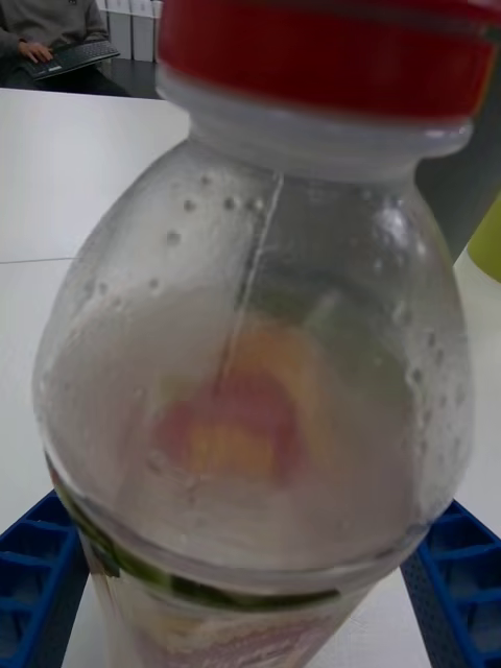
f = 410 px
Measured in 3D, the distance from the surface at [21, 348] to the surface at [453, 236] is 0.28 metres.
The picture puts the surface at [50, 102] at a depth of 0.71 metres.
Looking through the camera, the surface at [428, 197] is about 0.21 metres away.
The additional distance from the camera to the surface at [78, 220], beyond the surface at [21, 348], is 0.13 metres.
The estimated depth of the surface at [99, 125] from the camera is 0.64 metres.
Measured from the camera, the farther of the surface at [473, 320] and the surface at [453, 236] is the surface at [473, 320].
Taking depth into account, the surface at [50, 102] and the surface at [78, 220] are 0.46 metres apart.
